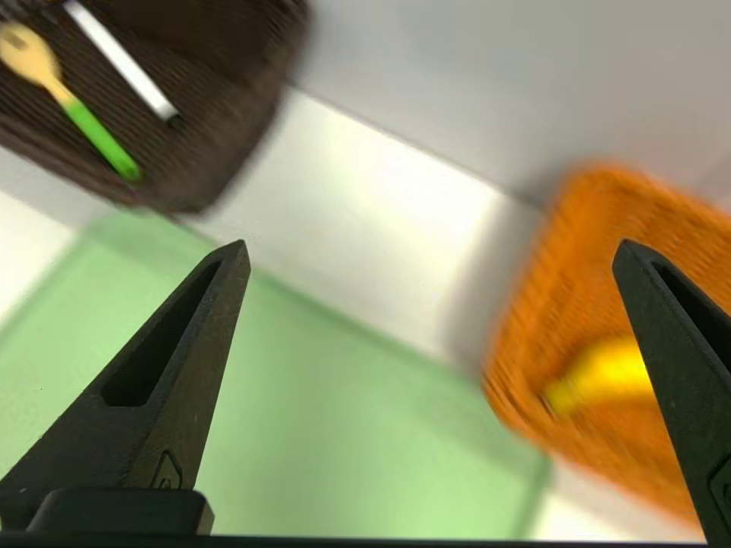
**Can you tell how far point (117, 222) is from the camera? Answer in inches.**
15.6 inches.

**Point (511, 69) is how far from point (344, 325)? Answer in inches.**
8.4 inches.

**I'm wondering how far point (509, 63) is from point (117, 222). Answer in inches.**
12.4 inches.

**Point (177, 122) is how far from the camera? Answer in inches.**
16.9 inches.

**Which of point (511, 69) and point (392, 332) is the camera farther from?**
Point (392, 332).

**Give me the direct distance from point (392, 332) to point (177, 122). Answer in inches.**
10.1 inches.

